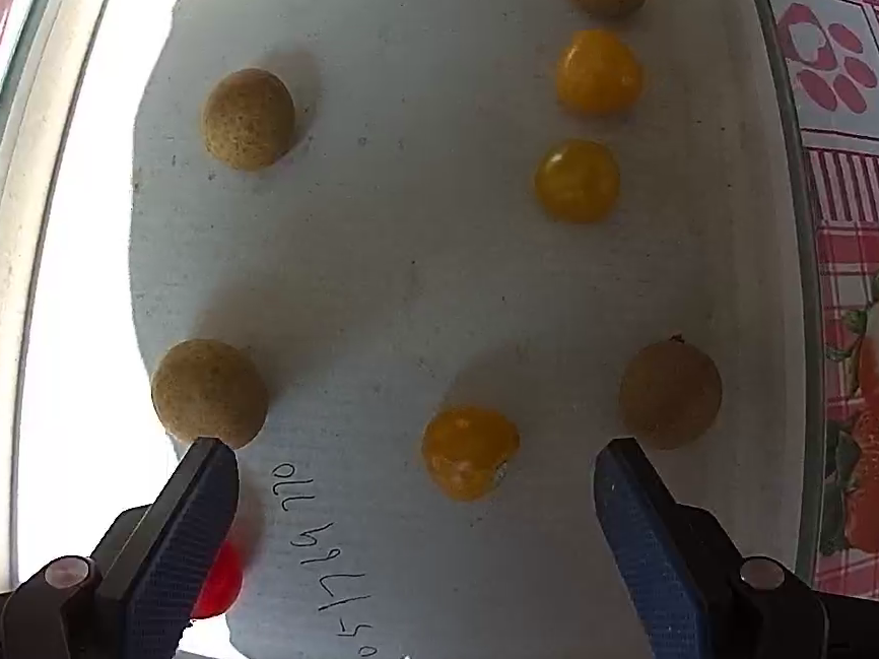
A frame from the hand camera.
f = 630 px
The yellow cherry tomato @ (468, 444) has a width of 19 millimeters.
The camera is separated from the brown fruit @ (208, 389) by 132 millimeters.
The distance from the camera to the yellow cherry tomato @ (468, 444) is 136 millimeters.
